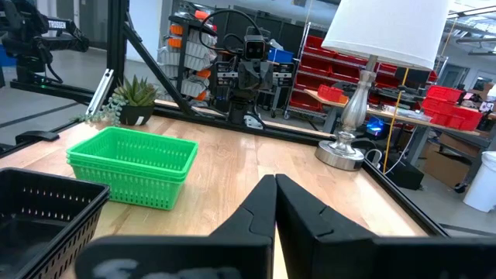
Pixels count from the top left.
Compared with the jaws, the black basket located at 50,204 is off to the left.
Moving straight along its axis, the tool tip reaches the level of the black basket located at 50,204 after 13.3 centimetres.
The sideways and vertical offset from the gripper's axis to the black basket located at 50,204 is 22.7 centimetres to the left and 10.4 centimetres down.
